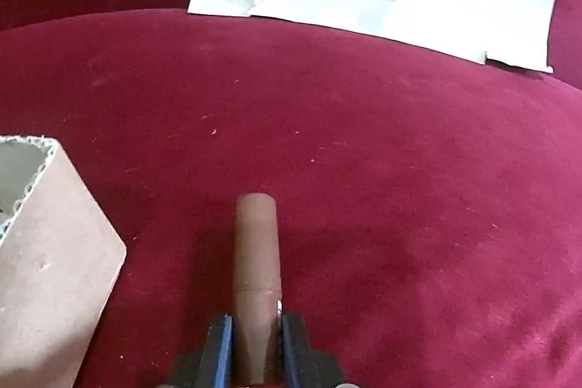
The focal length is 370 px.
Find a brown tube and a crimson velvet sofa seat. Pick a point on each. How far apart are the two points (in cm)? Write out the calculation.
Brown tube: at (255, 239), depth ≈ 13.1 cm
Crimson velvet sofa seat: at (509, 247), depth ≈ 14.1 cm
Difference in the image plane ≈ 11.8 cm
Depth difference = 14.1 - 13.1 = 1.0 cm
Total distance = √(difference in the image plane² + depth difference²) = √(11.8² + 1.0²) = 11.8 cm
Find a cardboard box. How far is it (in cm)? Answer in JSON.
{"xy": [13, 343], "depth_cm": 8.6}
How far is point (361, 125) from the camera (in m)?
0.18
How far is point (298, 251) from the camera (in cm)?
14.8
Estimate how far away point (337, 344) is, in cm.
12.8
